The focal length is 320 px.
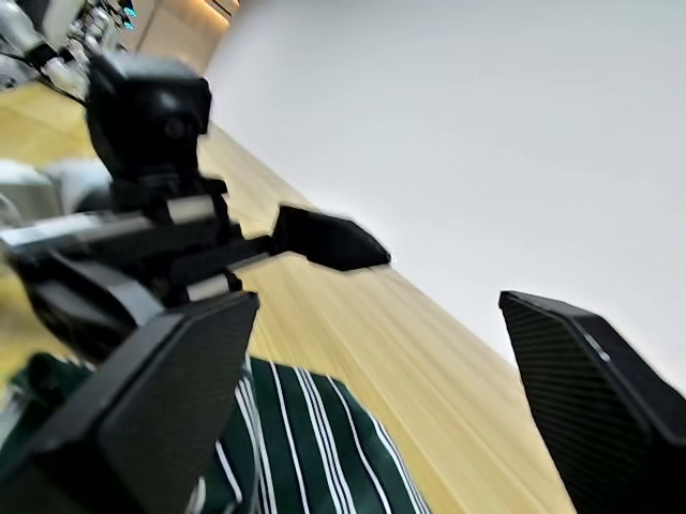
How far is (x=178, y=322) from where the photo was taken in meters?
0.066

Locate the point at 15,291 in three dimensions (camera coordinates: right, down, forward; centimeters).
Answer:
(-23.5, 1.3, 22.8)

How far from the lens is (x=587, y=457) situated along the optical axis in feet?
0.202

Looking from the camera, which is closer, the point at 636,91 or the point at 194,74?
the point at 194,74

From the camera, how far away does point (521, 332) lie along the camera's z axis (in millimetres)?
86

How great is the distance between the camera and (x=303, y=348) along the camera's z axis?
0.358m

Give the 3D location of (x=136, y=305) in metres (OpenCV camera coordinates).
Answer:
(-0.071, 0.011, 0.109)

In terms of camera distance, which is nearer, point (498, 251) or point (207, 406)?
point (207, 406)

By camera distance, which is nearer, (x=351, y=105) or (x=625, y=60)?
(x=625, y=60)

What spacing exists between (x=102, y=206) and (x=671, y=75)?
2.758 ft

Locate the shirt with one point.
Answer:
[306,449]

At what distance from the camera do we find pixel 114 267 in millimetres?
135

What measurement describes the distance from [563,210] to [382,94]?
57.2 cm

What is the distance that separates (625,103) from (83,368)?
845mm

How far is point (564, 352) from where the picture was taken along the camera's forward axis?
68mm

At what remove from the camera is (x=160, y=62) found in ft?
0.486

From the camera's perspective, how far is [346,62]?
1009 mm

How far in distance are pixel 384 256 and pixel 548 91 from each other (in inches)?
28.75
